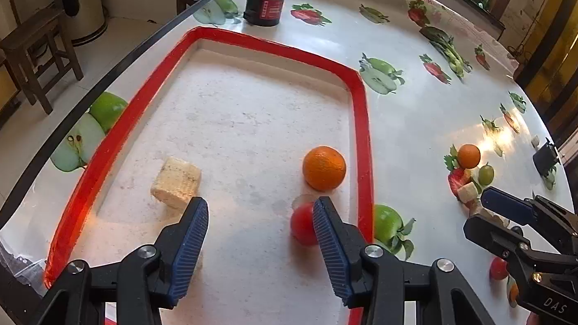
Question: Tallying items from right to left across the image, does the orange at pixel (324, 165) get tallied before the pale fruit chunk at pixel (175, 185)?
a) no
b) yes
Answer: b) yes

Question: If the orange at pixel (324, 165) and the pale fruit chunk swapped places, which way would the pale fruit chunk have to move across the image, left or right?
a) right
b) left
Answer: a) right

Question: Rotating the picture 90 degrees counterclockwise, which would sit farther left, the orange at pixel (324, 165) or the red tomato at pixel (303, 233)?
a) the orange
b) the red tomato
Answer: a) the orange

